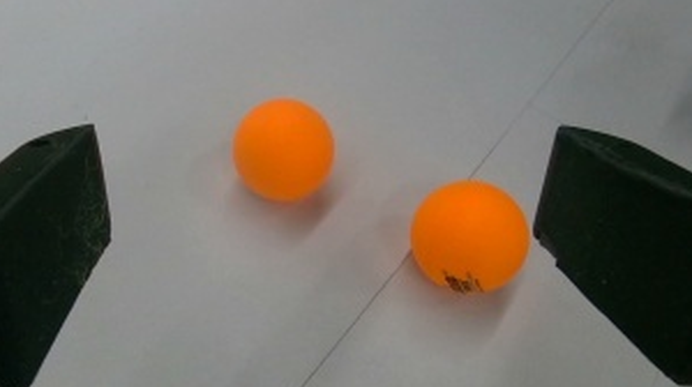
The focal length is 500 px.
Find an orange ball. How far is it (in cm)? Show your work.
Location: (469, 231)
Endpoints: (470, 180), (470, 291)
Size in the image = 291 - 180 = 111 px
True size ≈ 3.7 cm
Depth = focal length · true size / size in the image = 500 · 3.7 / 111 = 16.7 cm
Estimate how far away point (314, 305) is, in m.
0.182
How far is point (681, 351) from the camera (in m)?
0.068
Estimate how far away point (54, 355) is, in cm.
16.7
